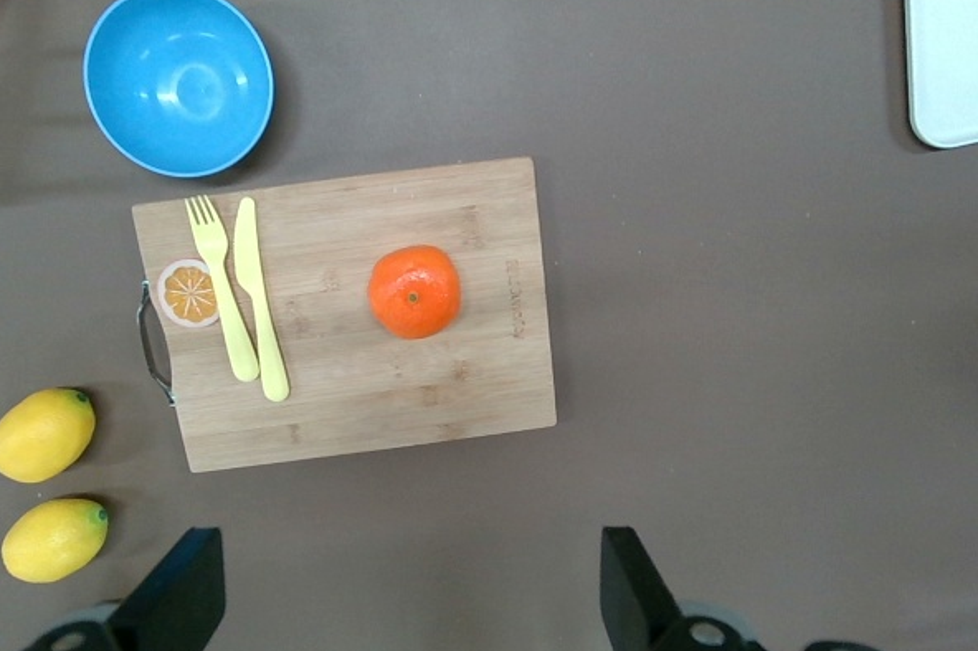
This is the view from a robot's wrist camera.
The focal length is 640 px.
do i go right to grab the cutting board @ 370,390?
No

After going 20 inches forward, am I still short of the orange @ 413,285?
No

Quick one: depth of the cutting board @ 370,390? Give it in inches. Round it. Leave out the unit.
22

Where is the orange @ 413,285 vertically relative to where my hand is pointing, in the wrist camera image? Give it in inches. Round it. Leave out the unit. Use signs: + is up.
+2

If the gripper were to line up with the orange @ 413,285, would it shift left or right?
left

